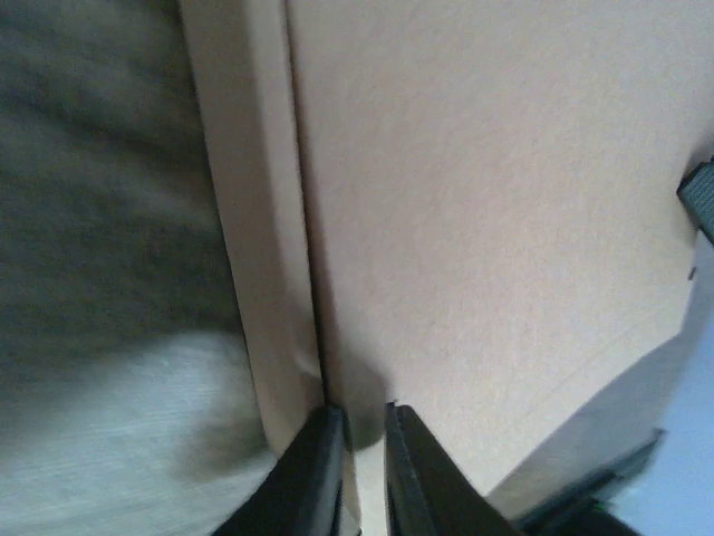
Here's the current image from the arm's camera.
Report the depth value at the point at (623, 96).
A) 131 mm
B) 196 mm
A) 131 mm
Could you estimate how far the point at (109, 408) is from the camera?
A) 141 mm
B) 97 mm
B) 97 mm
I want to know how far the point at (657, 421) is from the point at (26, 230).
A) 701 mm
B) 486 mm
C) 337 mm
A) 701 mm
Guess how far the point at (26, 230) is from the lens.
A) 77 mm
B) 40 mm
A) 77 mm
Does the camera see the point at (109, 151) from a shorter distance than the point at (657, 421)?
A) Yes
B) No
A) Yes
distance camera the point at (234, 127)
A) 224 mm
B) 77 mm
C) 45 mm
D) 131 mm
B) 77 mm
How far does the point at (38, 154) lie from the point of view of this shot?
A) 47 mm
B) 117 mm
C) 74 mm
C) 74 mm
